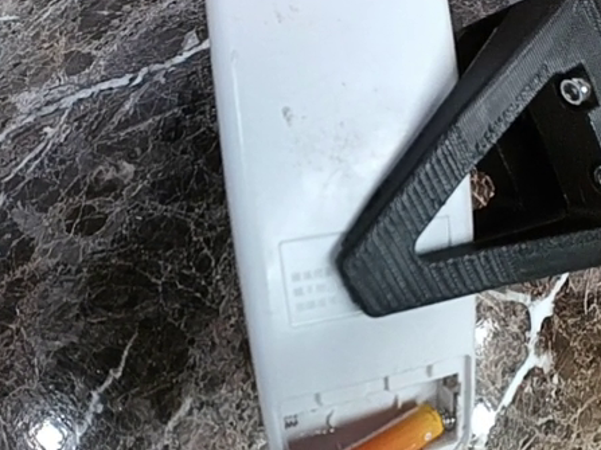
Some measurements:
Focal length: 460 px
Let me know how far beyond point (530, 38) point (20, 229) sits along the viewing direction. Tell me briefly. By about 0.105 meters.
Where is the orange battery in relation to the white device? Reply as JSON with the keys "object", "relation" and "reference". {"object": "orange battery", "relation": "in", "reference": "open battery compartment of the white device"}
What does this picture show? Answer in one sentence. A white remote control lies face down on a dark marbled surface with its battery compartment open and an orange battery showing, while a black gripper finger reaches over it.
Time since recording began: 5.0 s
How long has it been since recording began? 5.0 s
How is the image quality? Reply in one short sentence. The image is a little soft, with bright light reflections on the shiny surface.
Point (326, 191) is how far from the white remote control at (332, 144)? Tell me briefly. About 0.009 meters apart.
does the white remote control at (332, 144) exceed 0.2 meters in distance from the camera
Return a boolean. False
